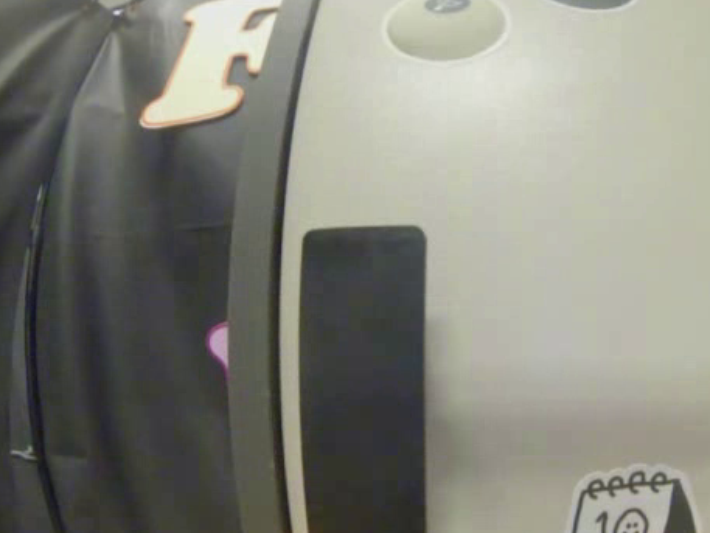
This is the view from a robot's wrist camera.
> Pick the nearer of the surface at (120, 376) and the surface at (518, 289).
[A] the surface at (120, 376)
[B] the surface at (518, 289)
B
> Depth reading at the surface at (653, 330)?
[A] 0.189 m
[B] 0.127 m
B
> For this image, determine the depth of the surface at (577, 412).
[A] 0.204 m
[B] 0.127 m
B
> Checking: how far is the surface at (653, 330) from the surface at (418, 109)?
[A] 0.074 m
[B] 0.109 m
B
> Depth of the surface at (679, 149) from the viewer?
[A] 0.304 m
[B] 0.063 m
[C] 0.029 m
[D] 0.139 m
D
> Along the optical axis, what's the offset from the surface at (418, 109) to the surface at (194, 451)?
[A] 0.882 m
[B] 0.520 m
B
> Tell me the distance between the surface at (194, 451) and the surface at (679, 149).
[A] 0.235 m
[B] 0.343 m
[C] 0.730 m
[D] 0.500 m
C
